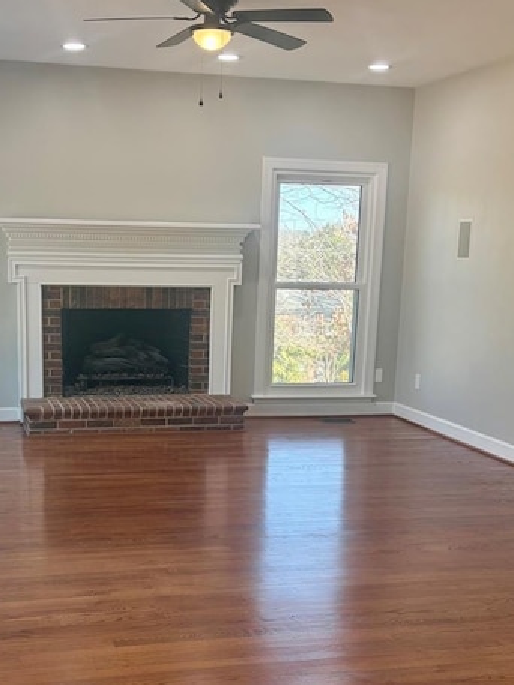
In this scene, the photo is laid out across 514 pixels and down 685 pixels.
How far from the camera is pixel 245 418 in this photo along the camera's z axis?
22.1ft

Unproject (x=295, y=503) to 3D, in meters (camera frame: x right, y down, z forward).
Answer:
(0.21, 0.90, 4.59)

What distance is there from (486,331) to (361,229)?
1536 millimetres

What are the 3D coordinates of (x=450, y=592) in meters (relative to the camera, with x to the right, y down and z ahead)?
(0.80, 1.04, 3.45)

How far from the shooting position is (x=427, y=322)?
6.86 meters

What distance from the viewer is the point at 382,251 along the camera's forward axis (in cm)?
713

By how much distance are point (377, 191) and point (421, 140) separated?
0.50 metres

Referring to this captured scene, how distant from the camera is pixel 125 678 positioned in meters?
2.58

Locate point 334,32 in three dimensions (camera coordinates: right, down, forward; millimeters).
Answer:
(444, -1814, 5214)

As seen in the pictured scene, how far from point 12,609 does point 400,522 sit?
2139 millimetres

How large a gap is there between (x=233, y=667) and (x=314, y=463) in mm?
2865

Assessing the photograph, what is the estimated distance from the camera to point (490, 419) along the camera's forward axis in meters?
6.02

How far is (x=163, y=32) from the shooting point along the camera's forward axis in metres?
5.25

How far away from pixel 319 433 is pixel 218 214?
1897 mm

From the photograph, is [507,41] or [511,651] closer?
[511,651]

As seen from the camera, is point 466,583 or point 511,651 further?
point 466,583

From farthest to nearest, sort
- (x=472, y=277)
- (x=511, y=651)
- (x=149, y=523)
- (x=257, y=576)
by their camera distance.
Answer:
(x=472, y=277) > (x=149, y=523) > (x=257, y=576) > (x=511, y=651)

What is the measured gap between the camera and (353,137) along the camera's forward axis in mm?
6954

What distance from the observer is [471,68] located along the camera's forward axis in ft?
20.5

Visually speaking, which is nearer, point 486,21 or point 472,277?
point 486,21

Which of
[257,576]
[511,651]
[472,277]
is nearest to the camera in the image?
[511,651]

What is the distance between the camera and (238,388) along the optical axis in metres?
6.93

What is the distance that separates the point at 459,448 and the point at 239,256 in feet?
7.31
